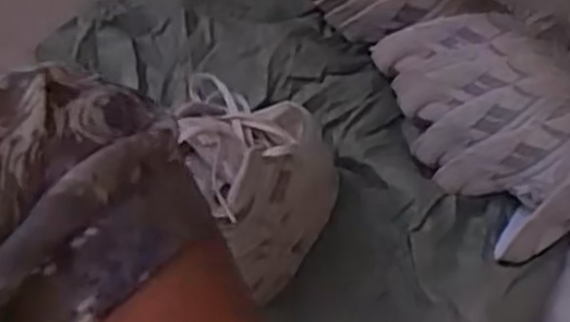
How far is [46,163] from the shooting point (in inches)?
9.51

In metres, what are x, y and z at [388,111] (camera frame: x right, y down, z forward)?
(0.129, -0.061, 1.019)

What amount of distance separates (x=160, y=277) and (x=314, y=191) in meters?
0.654

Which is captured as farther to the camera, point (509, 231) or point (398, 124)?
point (398, 124)

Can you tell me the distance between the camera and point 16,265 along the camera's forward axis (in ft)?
0.754

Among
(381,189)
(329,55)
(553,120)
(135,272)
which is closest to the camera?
(135,272)

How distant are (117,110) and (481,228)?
2.337ft

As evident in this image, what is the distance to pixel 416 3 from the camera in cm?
100.1

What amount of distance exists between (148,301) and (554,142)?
2.257 feet

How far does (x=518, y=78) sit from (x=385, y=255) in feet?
0.803

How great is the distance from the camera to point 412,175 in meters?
0.938

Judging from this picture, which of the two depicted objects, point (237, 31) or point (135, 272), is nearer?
point (135, 272)

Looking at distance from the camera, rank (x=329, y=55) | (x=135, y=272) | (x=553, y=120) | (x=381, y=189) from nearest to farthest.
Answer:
(x=135, y=272) < (x=553, y=120) < (x=381, y=189) < (x=329, y=55)

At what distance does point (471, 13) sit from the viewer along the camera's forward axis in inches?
37.40

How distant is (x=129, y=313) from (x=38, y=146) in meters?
0.054

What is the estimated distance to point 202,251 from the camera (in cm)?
25.0

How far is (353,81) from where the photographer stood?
102.6 centimetres

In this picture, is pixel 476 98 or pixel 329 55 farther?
pixel 329 55

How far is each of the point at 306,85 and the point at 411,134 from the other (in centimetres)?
14.3

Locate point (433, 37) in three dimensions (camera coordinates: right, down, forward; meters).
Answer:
(0.176, -0.146, 0.965)

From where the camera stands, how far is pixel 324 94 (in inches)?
40.14

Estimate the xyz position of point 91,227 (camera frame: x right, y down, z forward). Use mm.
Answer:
(-55, 19, 240)

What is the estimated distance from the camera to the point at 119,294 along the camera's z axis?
23.6 cm
